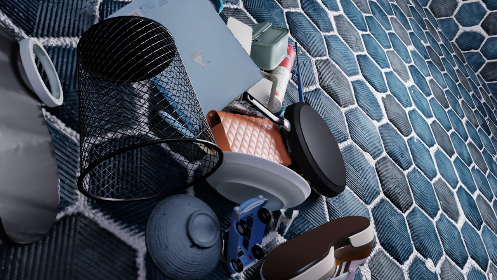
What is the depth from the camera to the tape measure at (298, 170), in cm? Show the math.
Edge pixels: (290, 155), (311, 186)
True size parallel to the image plane ≈ 8.2 cm
Size in the image = √((311 − 290)² + (186 − 155)²) = 37 px
Focal length ≈ 360 px
Depth = focal length × true size / size in the image = 360 × 8.2 / 37 = 79.8 cm
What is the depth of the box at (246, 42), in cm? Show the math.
Edge pixels: (235, 18), (259, 116)
True size parallel to the image plane ≈ 20.7 cm
Size in the image = √((259 − 235)² + (116 − 18)²) = 101 px
Depth = focal length × true size / size in the image = 360 × 20.7 / 101 = 73.8 cm
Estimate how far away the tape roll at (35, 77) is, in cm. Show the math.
Edge pixels: (22, 39), (55, 106)
True size parallel to the image plane ≈ 10.0 cm
Size in the image = √((55 − 22)² + (106 − 39)²) = 75 px
Depth = focal length × true size / size in the image = 360 × 10.0 / 75 = 48.0 cm
